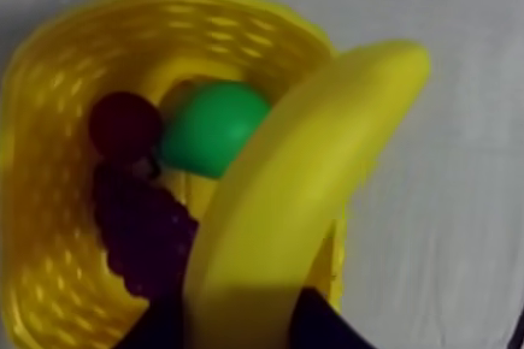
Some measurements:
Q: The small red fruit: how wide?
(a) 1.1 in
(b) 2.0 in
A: (b) 2.0 in
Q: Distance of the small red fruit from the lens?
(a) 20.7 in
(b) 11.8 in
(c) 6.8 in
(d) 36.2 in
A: (b) 11.8 in
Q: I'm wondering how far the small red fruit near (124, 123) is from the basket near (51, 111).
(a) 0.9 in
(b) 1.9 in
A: (b) 1.9 in
